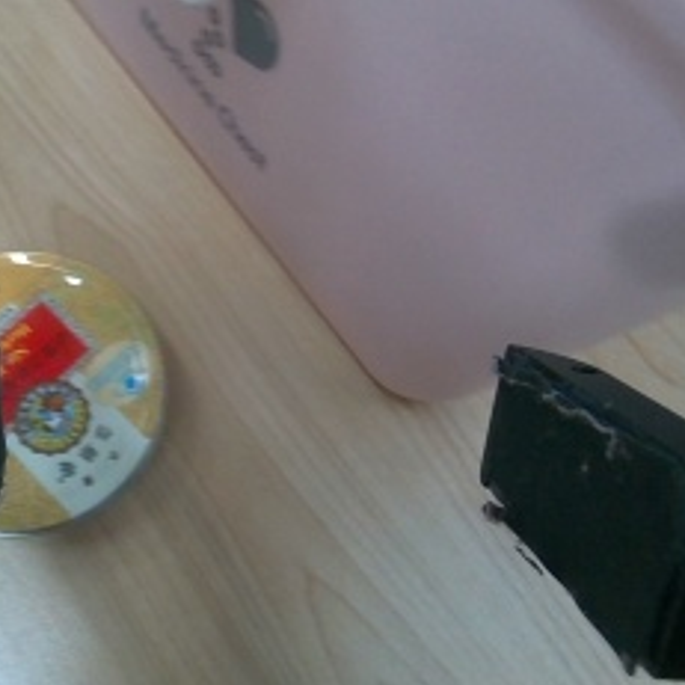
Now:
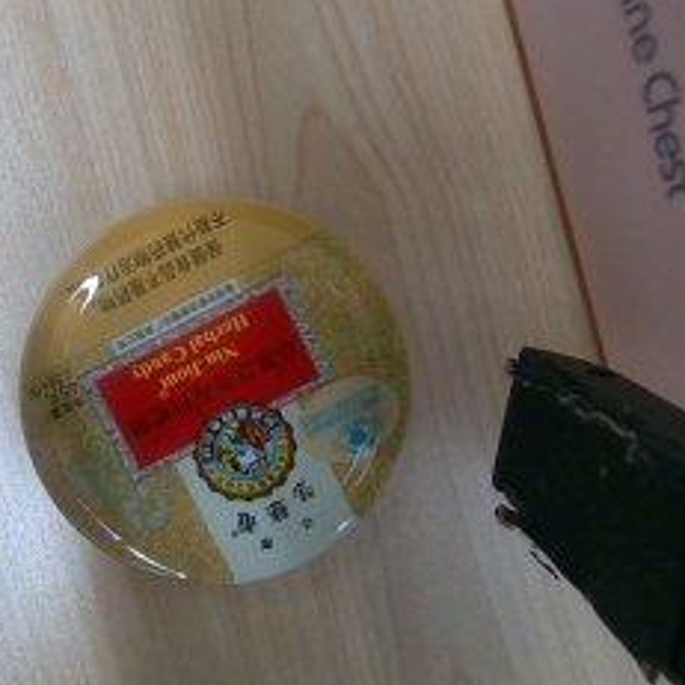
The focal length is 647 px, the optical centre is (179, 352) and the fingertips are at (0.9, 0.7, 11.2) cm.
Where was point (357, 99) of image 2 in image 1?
[86, 193]
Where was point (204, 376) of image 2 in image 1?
[8, 373]
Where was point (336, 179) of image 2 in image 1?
[85, 241]
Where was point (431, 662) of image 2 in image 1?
[279, 567]
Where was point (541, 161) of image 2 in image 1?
[223, 198]
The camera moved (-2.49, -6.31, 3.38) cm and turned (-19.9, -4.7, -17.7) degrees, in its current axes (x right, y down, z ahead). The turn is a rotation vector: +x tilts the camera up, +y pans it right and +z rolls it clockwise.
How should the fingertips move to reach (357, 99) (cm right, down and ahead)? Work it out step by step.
In image 1: (86, 193)
Lens distortion: small
Corrected for the turn = (86, 193) rotated by (19.9, 4.7, 17.7) degrees = (228, -91)
Parallax in y = -91 − 99 = -190 px
Pixels from centre = -91 − 352 = -443 px
Depth = (focal length × move down − pixels from centre × move ahead) ÷ parallax = (647 × (-6.31) − (-443) × 3.38) ÷ (-190) = (-4082.57 − (-1497.34)) ÷ (-190) = -2585.23 ÷ (-190) = 13.6 cm
Right of the camera = (x − centre x) × depth ÷ focal length = (357 − 179) × 13.6 ÷ 647 = 3.7 cm
Down from the camera = (y − centre y) × depth ÷ focal length = (99 − 352) × 13.6 ÷ 647 = -5.3 cm
From the fingertips = (right, down, depth) − fingertips = (3.7, -5.3, 13.6) − (0.9, 0.7, 11.2) = (2.8, -6.0, 2.4) cm
Would the fingertips close on that exact spot? no
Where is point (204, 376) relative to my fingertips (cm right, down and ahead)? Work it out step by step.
In image 1: (8, 373)
Lens distortion: small
Corrected for the turn = (8, 373) rotated by (19.9, 4.7, 17.7) degrees = (92, 98)
Parallax in y = 98 − 376 = -278 px
Pixels from centre = 98 − 352 = -254 px
Depth = (focal length × move down − pixels from centre × move ahead) ÷ parallax = (647 × (-6.31) − (-254) × 3.38) ÷ (-278) = (-4082.57 − (-858.52)) ÷ (-278) = -3224.05 ÷ (-278) = 11.6 cm
Right of the camera = (x − centre x) × depth ÷ focal length = (204 − 179) × 11.6 ÷ 647 = 0.4 cm
Down from the camera = (y − centre y) × depth ÷ focal length = (376 − 352) × 11.6 ÷ 647 = 0.4 cm
From the fingertips = (right, down, depth) − fingertips = (0.4, 0.4, 11.6) − (0.9, 0.7, 11.2) = (-0.5, -0.3, 0.4) cm
Would the fingertips close on that exact spot? yes
